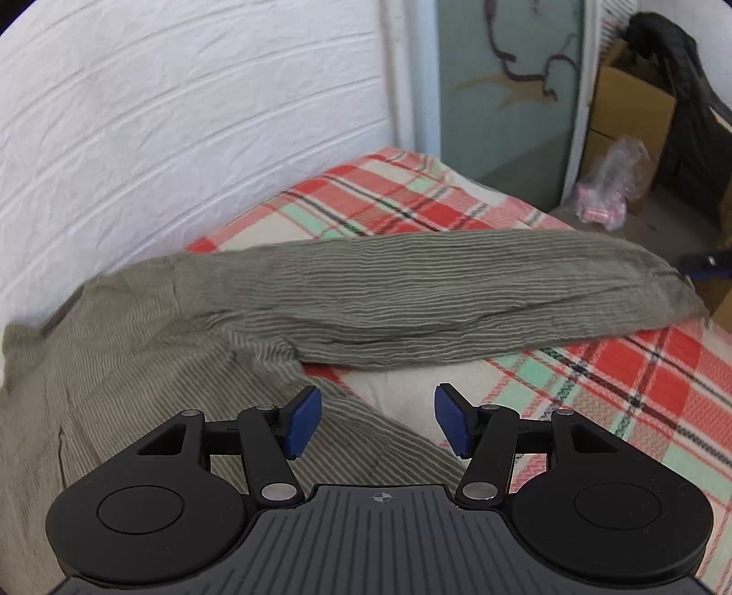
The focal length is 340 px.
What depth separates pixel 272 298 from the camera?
0.852 ft

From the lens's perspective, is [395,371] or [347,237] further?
[347,237]

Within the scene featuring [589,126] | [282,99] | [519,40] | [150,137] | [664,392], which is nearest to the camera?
[664,392]

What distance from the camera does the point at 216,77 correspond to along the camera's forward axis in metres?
0.296

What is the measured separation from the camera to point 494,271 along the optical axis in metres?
0.272

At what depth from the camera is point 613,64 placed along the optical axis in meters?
0.821

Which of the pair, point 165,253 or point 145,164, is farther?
point 165,253

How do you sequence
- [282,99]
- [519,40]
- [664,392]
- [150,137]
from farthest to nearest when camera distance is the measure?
1. [519,40]
2. [282,99]
3. [150,137]
4. [664,392]

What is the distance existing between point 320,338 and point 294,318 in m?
0.027

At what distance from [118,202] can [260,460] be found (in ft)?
1.260

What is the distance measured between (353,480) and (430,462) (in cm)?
4.5

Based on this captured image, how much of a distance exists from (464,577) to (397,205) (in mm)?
339

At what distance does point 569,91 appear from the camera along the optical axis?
835mm

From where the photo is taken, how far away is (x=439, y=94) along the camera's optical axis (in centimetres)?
51.0

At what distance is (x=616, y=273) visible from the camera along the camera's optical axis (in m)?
0.257

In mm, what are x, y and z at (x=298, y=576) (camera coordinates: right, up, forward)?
(-12, -41, 40)

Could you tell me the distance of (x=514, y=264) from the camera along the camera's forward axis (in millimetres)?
276

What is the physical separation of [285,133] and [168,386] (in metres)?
0.348

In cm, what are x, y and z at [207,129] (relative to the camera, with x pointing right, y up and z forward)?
(-20.3, 21.2, 32.8)

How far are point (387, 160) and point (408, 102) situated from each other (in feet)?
0.515

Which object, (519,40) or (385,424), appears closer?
(385,424)

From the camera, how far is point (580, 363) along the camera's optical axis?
0.213 meters

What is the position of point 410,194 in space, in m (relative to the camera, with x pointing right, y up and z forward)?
(0.035, 0.124, 0.356)
